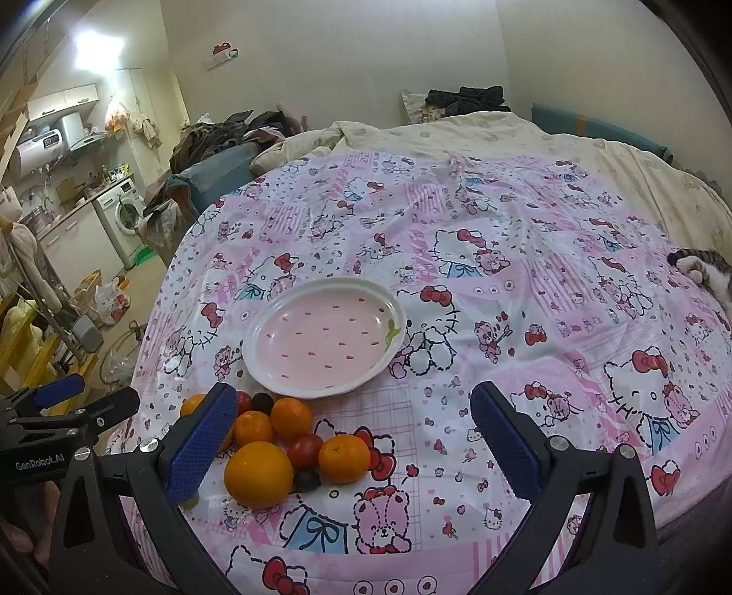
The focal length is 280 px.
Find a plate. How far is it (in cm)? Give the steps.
Pixel: (324, 338)
Edge pixels: (243, 351), (405, 323)
Size in pixels = √((405 − 243)² + (351 − 323)²) = 164 px
True size ≈ 19.1 cm
Distance = focal length × true size ÷ size in pixels = 280 × 19.1 ÷ 164 = 32.6 cm
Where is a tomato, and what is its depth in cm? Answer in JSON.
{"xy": [303, 449], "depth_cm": 22.4}
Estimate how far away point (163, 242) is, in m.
0.76
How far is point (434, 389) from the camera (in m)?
0.26
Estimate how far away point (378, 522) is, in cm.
16.5
